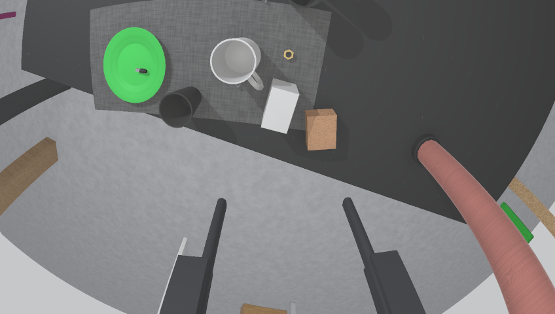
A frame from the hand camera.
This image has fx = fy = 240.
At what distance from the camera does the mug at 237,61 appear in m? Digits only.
0.47
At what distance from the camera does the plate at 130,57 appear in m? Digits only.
0.45
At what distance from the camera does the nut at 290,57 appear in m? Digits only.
0.46
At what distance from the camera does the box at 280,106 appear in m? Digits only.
0.43
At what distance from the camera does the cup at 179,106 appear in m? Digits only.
0.50
